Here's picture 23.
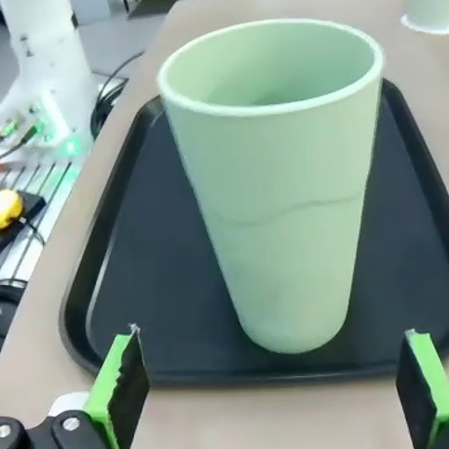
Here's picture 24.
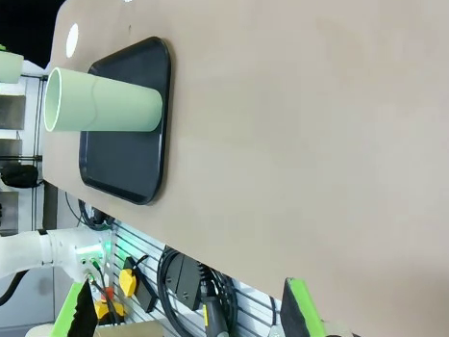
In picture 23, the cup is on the right.
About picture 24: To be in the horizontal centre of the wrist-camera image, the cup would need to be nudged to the right.
